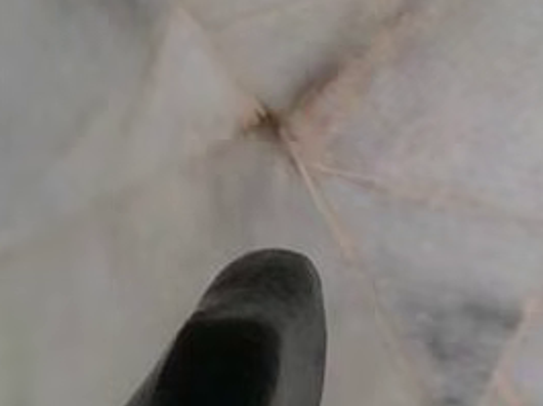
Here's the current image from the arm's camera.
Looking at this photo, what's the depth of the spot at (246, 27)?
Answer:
Close to 74.4 cm.
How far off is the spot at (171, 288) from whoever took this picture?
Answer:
Its depth is about 71.3 cm.
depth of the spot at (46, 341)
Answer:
Estimated at 74.7 cm.
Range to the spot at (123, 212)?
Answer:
It's 74.6 cm away.
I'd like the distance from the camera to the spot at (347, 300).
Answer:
Its depth is about 66.5 cm.
